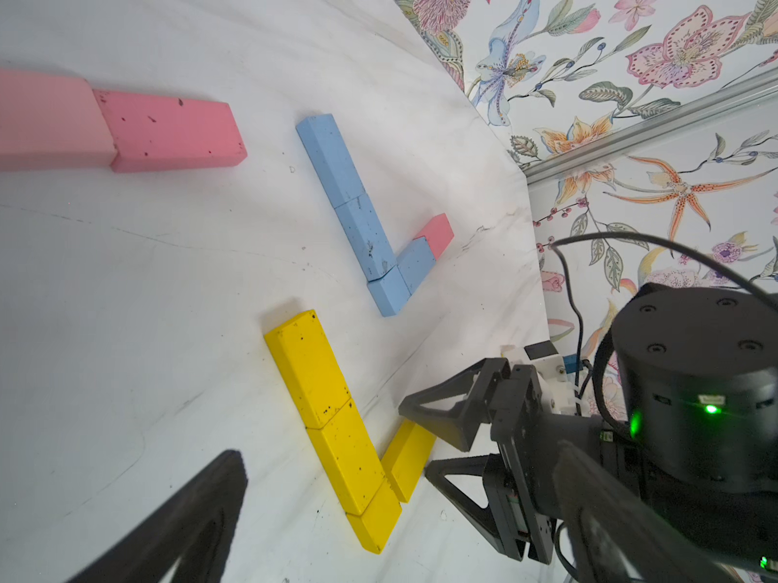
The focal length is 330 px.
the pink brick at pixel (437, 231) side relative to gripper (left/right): right
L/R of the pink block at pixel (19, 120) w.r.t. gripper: left
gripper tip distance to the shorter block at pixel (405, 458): 16.3 cm
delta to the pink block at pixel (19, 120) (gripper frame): 13.6 cm left, 8.4 cm up, 6.6 cm forward
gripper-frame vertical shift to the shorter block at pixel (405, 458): 12.9 cm down
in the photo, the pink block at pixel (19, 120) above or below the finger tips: above
